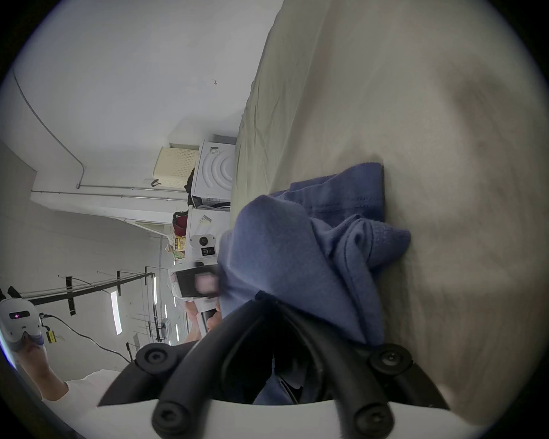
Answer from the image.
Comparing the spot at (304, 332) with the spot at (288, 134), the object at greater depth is the spot at (288, 134).
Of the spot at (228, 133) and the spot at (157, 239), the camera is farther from the spot at (157, 239).
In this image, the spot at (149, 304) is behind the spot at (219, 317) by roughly 4.15 m.
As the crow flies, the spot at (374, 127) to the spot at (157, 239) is 8.03 m.
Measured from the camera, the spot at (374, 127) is 0.07 m away.
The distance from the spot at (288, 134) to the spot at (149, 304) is 6.77 m.
